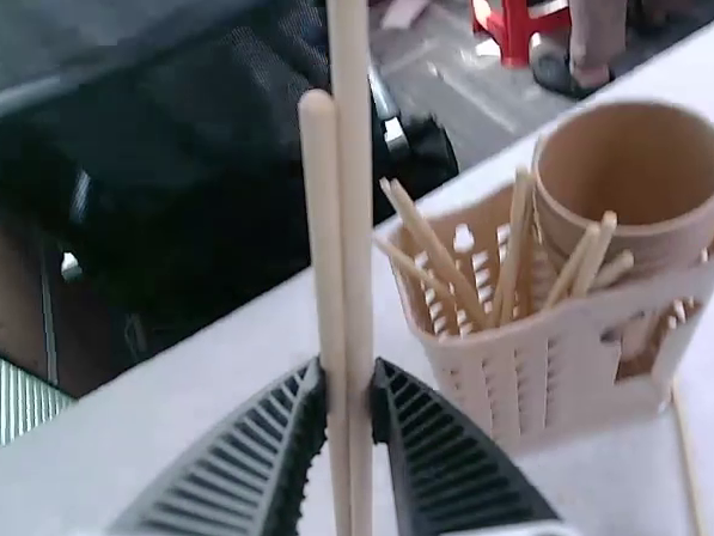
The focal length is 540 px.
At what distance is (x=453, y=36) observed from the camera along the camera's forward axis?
195.2cm

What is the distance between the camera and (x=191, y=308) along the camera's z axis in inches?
33.08

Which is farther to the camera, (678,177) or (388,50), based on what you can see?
(388,50)

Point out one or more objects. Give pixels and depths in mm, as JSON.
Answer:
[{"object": "cups", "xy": [635, 181], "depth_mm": 264}, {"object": "basket", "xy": [557, 348], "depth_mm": 252}]

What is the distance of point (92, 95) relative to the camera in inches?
17.41

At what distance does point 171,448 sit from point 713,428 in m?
0.376

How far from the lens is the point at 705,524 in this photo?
29.5cm

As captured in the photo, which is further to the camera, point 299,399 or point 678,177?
point 678,177

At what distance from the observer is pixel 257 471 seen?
0.301ft

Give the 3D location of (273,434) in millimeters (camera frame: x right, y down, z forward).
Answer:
(-16, 31, 101)

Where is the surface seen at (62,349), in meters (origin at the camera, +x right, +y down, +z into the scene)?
(-0.650, 0.181, 1.209)

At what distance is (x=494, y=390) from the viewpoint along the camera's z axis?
0.273m

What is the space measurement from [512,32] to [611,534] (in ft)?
5.548

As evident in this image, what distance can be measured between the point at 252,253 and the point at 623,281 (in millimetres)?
635

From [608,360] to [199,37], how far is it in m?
0.385

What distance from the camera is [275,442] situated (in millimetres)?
99

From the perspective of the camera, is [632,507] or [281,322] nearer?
[632,507]

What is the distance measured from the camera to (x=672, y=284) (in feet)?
0.744
